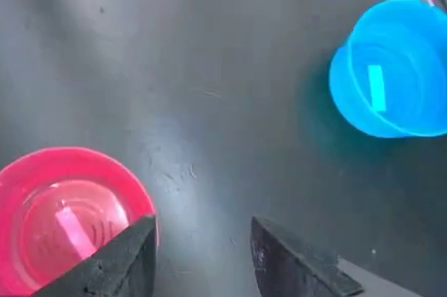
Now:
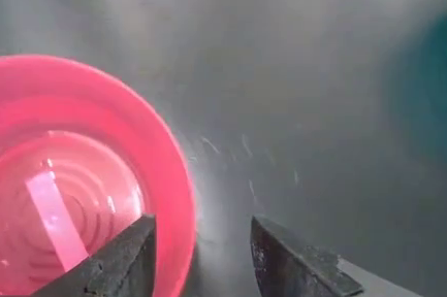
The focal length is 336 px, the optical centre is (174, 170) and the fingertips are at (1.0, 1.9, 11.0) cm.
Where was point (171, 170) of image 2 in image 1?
[142, 199]
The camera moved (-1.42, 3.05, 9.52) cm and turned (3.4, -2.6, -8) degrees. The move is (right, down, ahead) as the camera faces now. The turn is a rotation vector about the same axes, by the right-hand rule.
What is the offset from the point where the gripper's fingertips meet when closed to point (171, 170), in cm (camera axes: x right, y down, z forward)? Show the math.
In image 1: (142, 199)
Lens distortion: small
Without the rotation = (142, 199) rotated by (-3.4, 2.6, 8) degrees = (152, 215)
Disparity in y = 215 − 170 = 45 px
Pixels from centre = 215 − 170 = 45 px
Depth = (focal length × move down − pixels from centre × move ahead) / disparity = (336 × 3.05 − 45 × 9.52) / 45 = (1024.8 − 428.4) / 45 = 596.4 / 45 = 13.3 cm
Right of the camera = (x − centre x) × depth / focal length = (171 − 174) × 13.3 / 336 = -0.1 cm
Down from the camera = (y − centre y) × depth / focal length = (170 − 170) × 13.3 / 336 = 0.0 cm
Offset = (right, down, depth) − fingertips = (-0.1, 0.0, 13.3) − (1.0, 1.9, 11.0) = (-1.1, -1.9, 2.3) cm
Would closing now pinch that exact spot? no
